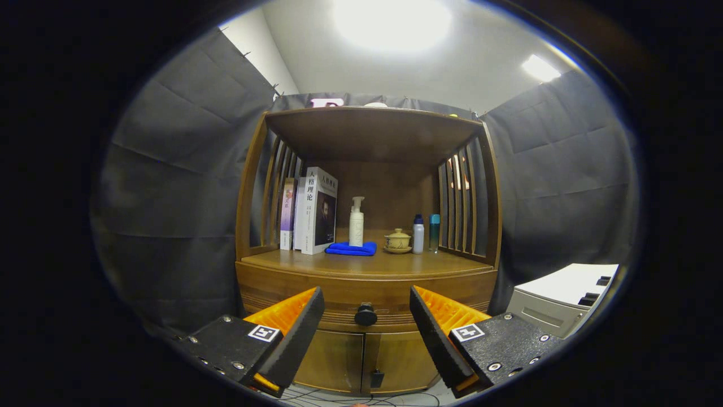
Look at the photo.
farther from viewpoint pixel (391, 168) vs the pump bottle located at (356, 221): pixel (391, 168)
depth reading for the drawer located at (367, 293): 29cm
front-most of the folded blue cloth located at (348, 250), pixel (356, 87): the folded blue cloth located at (348, 250)
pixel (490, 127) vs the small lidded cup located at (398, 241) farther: pixel (490, 127)
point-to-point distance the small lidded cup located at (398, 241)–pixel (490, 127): 142cm
